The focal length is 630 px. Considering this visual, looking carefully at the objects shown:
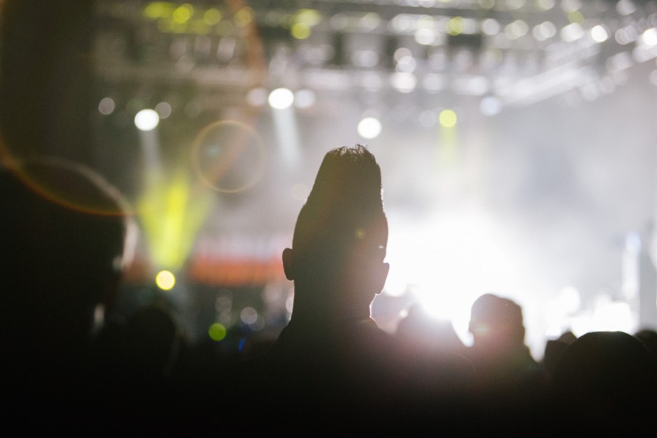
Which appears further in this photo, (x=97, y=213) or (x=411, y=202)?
(x=411, y=202)

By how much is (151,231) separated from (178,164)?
6.81 ft

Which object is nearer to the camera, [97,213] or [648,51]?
[97,213]

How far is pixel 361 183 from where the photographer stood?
1317mm

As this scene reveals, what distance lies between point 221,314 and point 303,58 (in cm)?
712

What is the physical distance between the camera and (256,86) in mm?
14184

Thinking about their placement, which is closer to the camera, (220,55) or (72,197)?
(72,197)

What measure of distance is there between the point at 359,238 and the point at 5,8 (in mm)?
2696

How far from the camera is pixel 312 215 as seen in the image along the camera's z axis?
52.7 inches

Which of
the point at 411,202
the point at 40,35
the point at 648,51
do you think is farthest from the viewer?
the point at 411,202

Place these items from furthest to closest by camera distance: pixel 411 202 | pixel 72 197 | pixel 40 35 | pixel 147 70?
pixel 411 202 > pixel 147 70 > pixel 40 35 > pixel 72 197

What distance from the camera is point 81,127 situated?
11.3 feet

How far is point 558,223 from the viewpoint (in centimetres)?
1510

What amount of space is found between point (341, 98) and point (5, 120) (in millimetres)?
12752

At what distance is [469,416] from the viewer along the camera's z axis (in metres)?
1.08

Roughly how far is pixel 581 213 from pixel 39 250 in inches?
585

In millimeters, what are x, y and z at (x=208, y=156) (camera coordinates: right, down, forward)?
(-3223, -1685, 16831)

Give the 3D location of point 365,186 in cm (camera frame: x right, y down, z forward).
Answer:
(8, -7, 132)

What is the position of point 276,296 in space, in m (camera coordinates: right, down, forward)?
(-1.35, 2.01, 16.21)

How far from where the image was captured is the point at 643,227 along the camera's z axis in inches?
463

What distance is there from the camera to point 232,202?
17513 mm

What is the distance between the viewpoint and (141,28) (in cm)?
1181

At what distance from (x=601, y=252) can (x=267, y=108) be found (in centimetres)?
886
